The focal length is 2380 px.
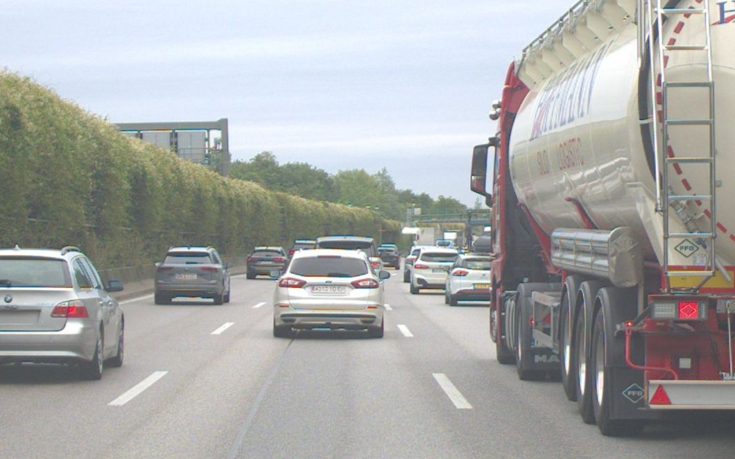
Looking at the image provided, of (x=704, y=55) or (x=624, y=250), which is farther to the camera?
(x=624, y=250)

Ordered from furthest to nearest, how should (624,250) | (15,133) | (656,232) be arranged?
(15,133) > (624,250) > (656,232)

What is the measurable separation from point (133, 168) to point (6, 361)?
139 feet

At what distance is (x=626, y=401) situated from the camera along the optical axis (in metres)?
18.7

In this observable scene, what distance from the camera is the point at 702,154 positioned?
615 inches

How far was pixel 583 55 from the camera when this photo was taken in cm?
2394

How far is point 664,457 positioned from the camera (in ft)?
55.9

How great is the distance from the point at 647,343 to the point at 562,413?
3.82m

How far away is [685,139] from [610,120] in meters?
3.57

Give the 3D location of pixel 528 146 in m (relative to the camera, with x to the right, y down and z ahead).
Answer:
(1.96, -1.00, 28.90)

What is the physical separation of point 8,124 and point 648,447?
97.9 ft

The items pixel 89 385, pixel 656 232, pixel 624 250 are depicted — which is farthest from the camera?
pixel 89 385

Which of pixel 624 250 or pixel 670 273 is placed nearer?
pixel 670 273

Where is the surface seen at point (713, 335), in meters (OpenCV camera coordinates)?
(2.53, 0.77, 17.35)

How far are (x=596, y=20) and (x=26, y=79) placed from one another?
87.8ft

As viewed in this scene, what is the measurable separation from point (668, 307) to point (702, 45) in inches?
102

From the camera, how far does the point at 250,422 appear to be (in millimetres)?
19700

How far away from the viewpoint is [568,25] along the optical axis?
23607mm

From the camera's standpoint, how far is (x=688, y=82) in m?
15.8

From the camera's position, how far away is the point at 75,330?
24.2 metres

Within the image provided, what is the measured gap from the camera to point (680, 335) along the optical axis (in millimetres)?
17326

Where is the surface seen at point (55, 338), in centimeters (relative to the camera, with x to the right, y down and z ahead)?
(-317, 109, 2415)
